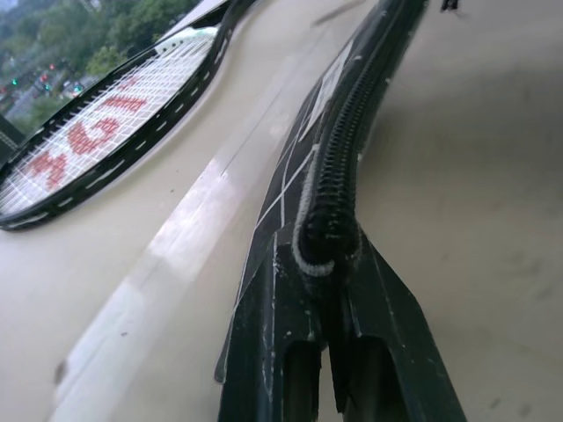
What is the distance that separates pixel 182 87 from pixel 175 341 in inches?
9.88

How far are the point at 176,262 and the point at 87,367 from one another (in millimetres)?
73

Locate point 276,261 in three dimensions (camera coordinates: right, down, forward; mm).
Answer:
(-1, 10, 68)

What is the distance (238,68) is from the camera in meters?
0.36

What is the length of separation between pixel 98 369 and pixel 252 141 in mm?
179

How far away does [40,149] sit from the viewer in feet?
1.36

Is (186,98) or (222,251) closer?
(222,251)

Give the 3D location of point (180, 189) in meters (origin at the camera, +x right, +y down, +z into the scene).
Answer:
(-0.077, -0.018, 0.263)

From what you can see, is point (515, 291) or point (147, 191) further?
point (147, 191)

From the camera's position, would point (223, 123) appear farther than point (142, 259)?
Yes

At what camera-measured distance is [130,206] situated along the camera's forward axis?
27.8 centimetres

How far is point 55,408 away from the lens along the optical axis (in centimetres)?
18.0

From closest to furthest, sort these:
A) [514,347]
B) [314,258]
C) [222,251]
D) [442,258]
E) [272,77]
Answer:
1. [314,258]
2. [514,347]
3. [442,258]
4. [222,251]
5. [272,77]

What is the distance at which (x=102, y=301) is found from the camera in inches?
8.55

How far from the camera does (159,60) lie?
0.45 m

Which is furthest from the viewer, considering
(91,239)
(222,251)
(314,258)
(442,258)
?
(91,239)

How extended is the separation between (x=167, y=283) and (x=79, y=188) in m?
0.16

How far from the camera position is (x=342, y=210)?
6.5 centimetres

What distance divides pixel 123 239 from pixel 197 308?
10.4cm

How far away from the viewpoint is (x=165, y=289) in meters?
0.20

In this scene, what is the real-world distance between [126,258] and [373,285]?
0.21m

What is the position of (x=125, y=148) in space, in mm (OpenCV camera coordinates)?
(-144, -59, 316)

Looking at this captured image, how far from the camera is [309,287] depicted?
2.55 inches
